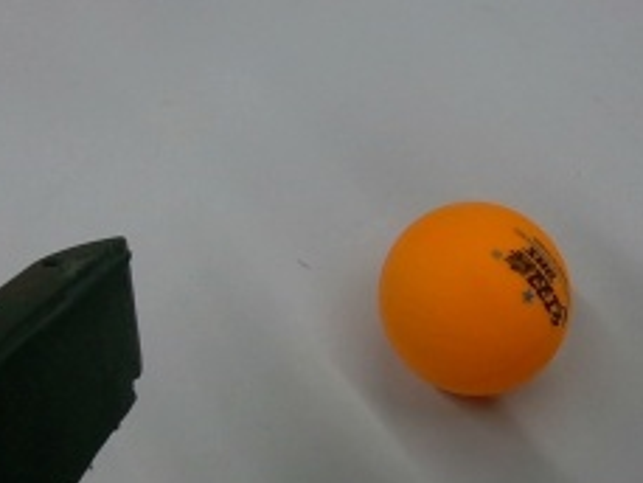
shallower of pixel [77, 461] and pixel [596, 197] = Pixel [77, 461].
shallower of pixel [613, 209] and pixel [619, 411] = Pixel [619, 411].
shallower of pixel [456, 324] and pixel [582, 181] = Pixel [456, 324].
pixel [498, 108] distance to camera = 17.5 cm.
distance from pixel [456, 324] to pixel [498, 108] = 8.8 cm.
